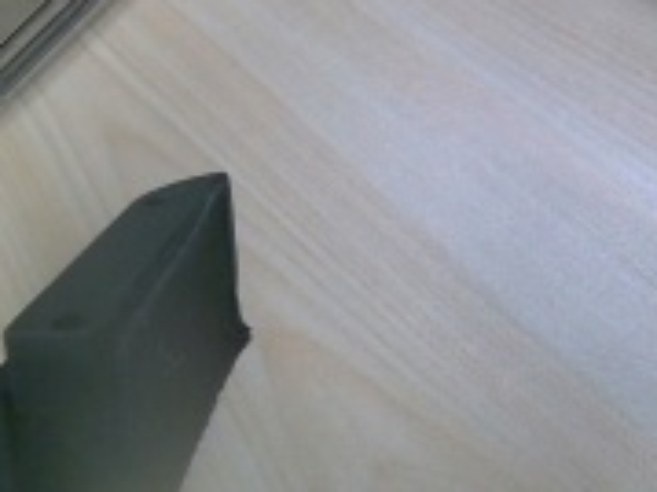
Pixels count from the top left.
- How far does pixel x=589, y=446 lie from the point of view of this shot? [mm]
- 127 mm
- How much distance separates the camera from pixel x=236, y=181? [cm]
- 18.9 cm
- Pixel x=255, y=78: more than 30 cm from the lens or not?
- nope
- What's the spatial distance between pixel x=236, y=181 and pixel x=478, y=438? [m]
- 0.085 m
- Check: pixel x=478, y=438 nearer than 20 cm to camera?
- yep
